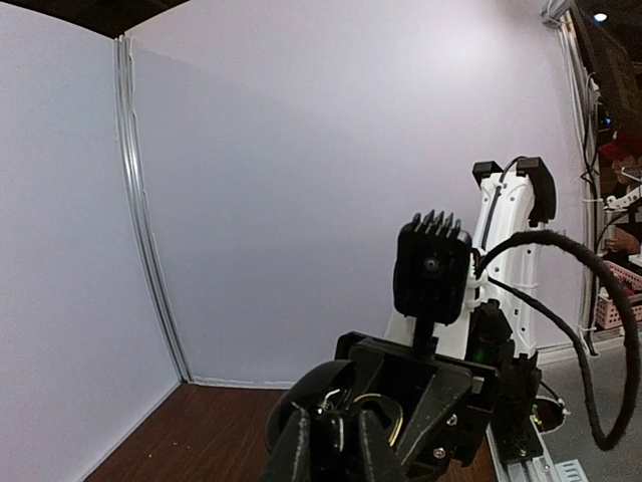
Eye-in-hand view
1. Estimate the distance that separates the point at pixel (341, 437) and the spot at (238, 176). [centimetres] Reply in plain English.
The vector from the point at pixel (341, 437) to the spot at (238, 176) has a length of 68.5 cm.
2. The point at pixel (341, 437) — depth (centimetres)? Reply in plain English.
The point at pixel (341, 437) lies at roughly 8.4 cm from the camera.
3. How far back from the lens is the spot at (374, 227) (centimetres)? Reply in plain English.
From the look of it, the spot at (374, 227) is 66.5 cm from the camera.
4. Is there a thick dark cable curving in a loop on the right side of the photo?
Yes, a thick dark cable loops on the right side.
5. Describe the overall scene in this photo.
A black and white robotic device with cables stands in front of plain pale wall panels. Part of a dark brown wood-look surface shows at the bottom. At the right edge, beyond the panels, there is a darker background area with a pink basket.
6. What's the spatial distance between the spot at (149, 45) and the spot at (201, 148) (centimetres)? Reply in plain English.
Taking depth into account, the spot at (149, 45) and the spot at (201, 148) are 34.8 cm apart.
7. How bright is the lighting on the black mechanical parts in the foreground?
Dim, with dark shadows
